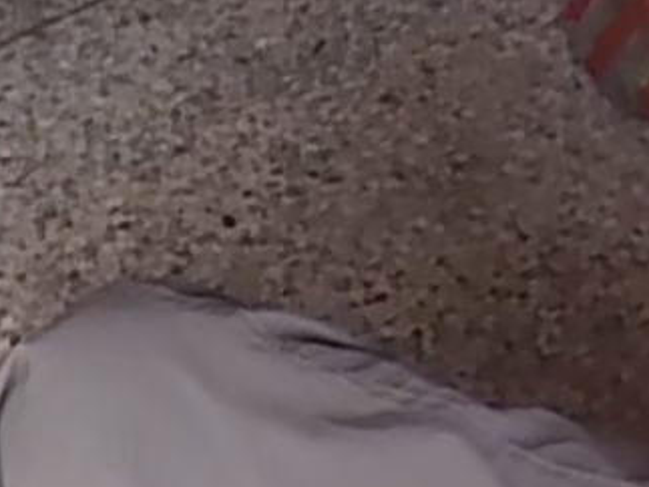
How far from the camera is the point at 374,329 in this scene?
107.1 cm

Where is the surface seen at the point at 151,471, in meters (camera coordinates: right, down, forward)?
(-0.055, 0.073, 0.441)

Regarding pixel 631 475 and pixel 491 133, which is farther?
pixel 491 133

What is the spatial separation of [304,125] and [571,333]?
306 mm

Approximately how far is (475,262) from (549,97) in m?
0.217

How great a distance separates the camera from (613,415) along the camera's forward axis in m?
1.013

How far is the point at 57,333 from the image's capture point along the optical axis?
1.487 feet

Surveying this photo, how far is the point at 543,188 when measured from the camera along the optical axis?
3.843 ft

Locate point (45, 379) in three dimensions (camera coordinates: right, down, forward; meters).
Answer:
(-0.093, 0.045, 0.455)

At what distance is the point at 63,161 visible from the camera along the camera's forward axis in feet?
3.860

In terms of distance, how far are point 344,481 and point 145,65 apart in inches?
34.02

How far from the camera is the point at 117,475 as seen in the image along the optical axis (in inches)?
17.51

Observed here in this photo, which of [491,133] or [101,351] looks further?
[491,133]

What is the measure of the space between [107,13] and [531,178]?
0.446 meters

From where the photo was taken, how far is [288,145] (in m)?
1.191

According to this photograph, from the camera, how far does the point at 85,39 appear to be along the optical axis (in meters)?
1.284

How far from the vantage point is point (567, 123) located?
121.8 centimetres

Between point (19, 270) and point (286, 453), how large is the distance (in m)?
0.697

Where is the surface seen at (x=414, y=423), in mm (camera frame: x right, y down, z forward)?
(30, 59, 451)

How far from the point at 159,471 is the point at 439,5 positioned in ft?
3.134
